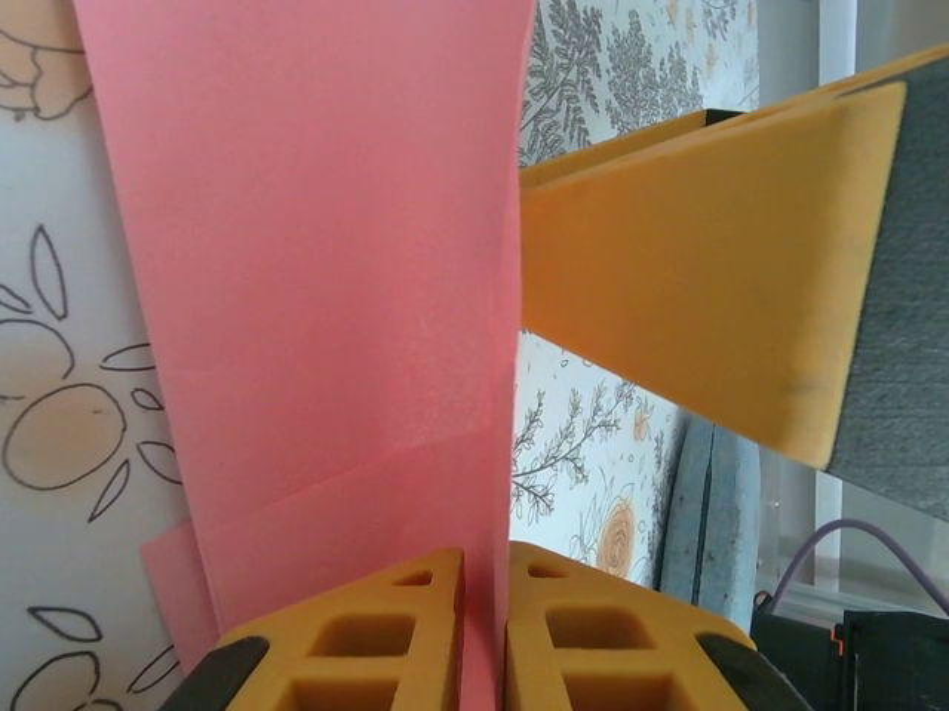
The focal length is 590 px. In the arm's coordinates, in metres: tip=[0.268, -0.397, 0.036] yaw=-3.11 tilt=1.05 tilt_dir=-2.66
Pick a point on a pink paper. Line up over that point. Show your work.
Pink paper: pixel (172, 562)
Where the gripper would land: (480, 572)
Gap right in the picture: about -0.037 m
Gap up in the picture: about 0.009 m
Picture right, in the arm's axes = (cos(yaw), sin(yaw)) = (cos(-3.11), sin(-3.11)) = (-1.000, -0.032)
Picture up, in the arm's axes = (-sin(yaw), cos(yaw)) = (0.032, -1.000)
Move = gap right * picture right + gap up * picture up = -0.037 * (-1.000, -0.032) + 0.009 * (0.032, -1.000) = (0.037, -0.008) m
New position = tip + move = (0.268, -0.397) + (0.037, -0.008) = (0.305, -0.405) m
Distance to move = sqrt(0.037^2 + (-0.008)^2) = 0.038 m
Already lined up (within 0.02 m)? 0.038 >= 0.02, so no
